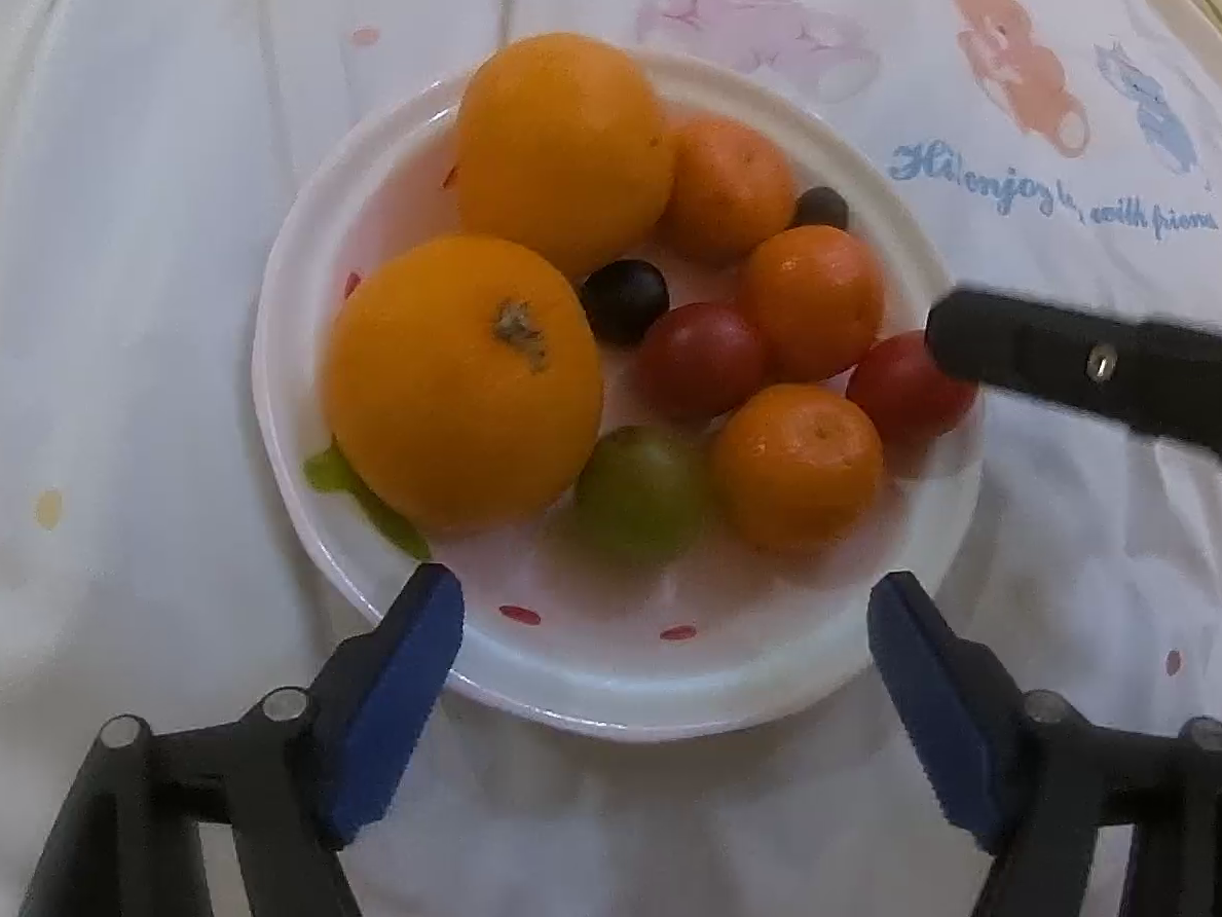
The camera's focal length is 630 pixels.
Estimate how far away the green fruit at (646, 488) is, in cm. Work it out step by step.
Physical size ≈ 3.2 cm
Edge pixels: (612, 558), (673, 435)
Apparent size = √((673 - 612)² + (558 - 435)²) = 137 px
Depth = focal length · physical size / apparent size = 630 · 3.2 / 137 = 14.7 cm
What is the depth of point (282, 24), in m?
0.16
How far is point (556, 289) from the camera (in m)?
0.12
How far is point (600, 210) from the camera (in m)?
0.14
